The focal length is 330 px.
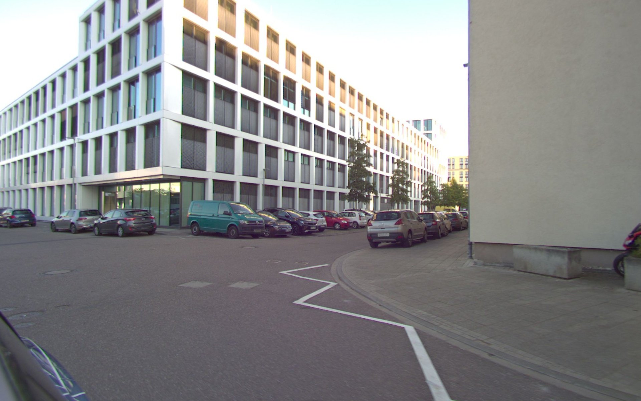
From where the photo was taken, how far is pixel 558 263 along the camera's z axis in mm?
7026

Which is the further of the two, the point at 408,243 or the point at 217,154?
the point at 217,154

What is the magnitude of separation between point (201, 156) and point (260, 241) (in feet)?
33.6

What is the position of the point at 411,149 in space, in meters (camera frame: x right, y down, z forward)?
(19.41, -9.79, 67.24)

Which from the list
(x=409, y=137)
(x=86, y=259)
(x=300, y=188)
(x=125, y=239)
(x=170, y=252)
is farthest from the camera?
(x=409, y=137)

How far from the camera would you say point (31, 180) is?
36287 mm

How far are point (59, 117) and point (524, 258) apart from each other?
39.0 meters

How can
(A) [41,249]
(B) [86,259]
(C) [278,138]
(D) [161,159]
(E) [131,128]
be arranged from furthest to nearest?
(C) [278,138] > (E) [131,128] > (D) [161,159] > (A) [41,249] > (B) [86,259]

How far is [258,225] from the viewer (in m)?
17.2

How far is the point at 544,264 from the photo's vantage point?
7.33 m

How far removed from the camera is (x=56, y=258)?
9.74 metres

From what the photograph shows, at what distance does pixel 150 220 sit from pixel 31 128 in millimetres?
30434

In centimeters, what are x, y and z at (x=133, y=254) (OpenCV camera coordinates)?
(-582, 169, 1064)

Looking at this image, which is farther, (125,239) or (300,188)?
(300,188)

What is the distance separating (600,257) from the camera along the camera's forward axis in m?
7.73

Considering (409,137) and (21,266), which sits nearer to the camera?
(21,266)

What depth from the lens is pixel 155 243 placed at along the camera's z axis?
1411 cm

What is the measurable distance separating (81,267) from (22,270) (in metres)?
1.20

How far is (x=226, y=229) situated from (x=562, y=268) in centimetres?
1415

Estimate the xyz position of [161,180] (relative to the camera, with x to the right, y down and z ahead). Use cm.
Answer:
(-1072, -125, 2310)

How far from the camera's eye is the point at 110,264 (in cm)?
867

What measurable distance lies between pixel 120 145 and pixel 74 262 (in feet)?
57.4

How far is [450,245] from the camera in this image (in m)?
13.6
